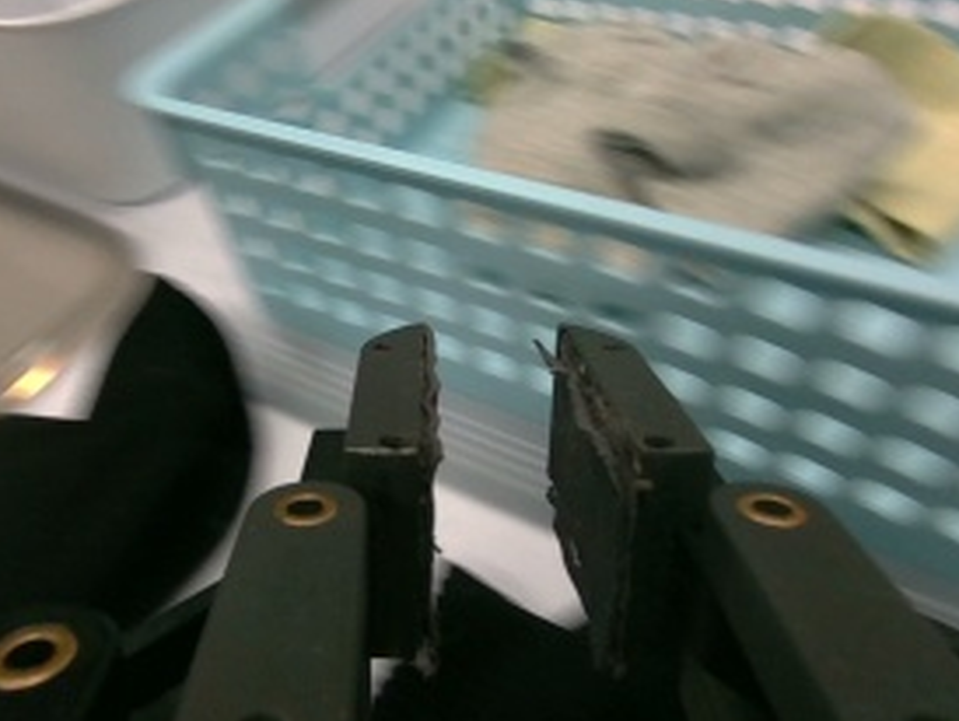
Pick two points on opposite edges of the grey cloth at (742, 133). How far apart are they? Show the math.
True span ≈ 12.8 cm
Edge pixels: (491, 108), (891, 149)
Span in pixels = √((891 - 491)² + (149 - 108)²) = 402 px
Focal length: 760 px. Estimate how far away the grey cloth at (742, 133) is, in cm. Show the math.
Depth = focal length × true span / span in pixels = 760 × 12.8 / 402 = 24.2 cm
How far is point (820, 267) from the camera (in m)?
0.12
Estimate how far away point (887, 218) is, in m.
0.23
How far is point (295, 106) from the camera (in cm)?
23.6
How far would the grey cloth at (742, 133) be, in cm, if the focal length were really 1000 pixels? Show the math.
Depth = focal length × true span / span in pixels = 1000 × 12.8 / 402 = 31.8 cm
